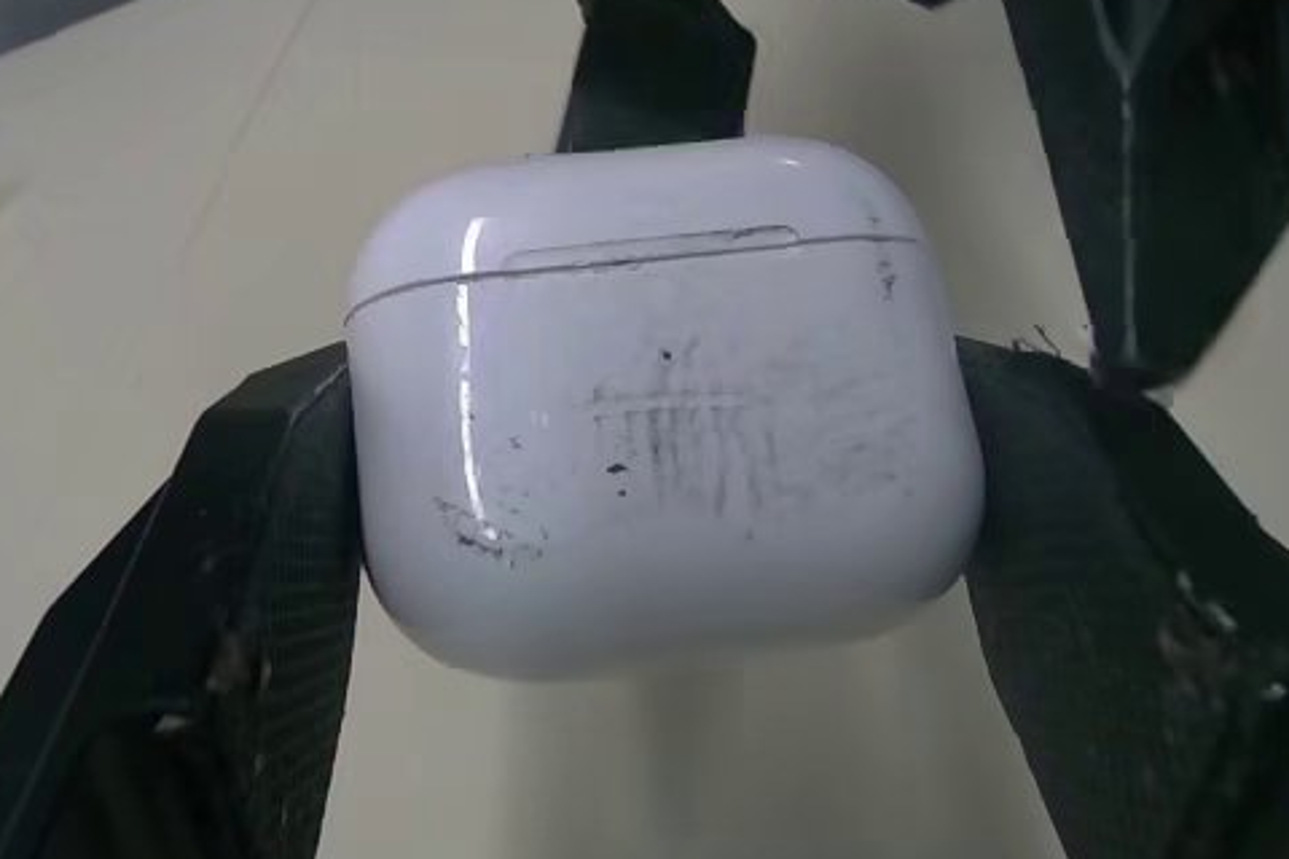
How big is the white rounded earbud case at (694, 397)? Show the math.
Actual size ≈ 4.9 cm
Endpoints: (359, 443), (955, 362)
Size in pixels = √((955 - 359)² + (443 - 362)²) = 601 px
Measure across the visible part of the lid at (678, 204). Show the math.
Actual size ≈ 4.6 cm
Endpoints: (369, 241), (887, 180)
Size in pixels = √((887 - 369)² + (241 - 180)²) = 522 px
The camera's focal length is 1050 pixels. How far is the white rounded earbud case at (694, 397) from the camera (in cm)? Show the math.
Depth = focal length · actual size / size in pixels = 1050 · 4.9 / 601 = 8.6 cm
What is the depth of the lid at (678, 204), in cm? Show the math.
Depth = focal length · actual size / size in pixels = 1050 · 4.6 / 522 = 9.3 cm
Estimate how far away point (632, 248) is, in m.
0.09
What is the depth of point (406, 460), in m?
0.08
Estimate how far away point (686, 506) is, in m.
0.08
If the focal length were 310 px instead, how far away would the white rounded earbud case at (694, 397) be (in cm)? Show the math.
Depth = focal length · actual size / size in pixels = 310 · 4.9 / 601 = 2.5 cm
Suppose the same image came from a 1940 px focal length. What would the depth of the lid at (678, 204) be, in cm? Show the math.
Depth = focal length · actual size / size in pixels = 1940 · 4.6 / 522 = 17.1 cm
